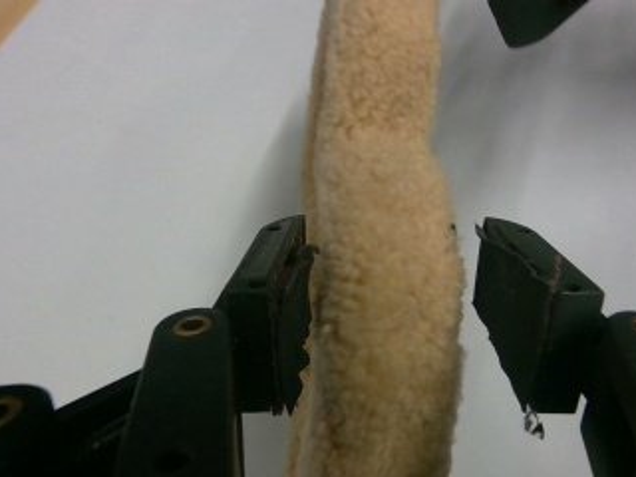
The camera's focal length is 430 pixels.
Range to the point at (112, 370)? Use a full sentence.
The depth of the point at (112, 370) is 0.221 m.

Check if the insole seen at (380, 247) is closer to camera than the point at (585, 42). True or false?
true

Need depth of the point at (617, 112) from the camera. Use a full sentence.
The camera is separated from the point at (617, 112) by 0.242 m.

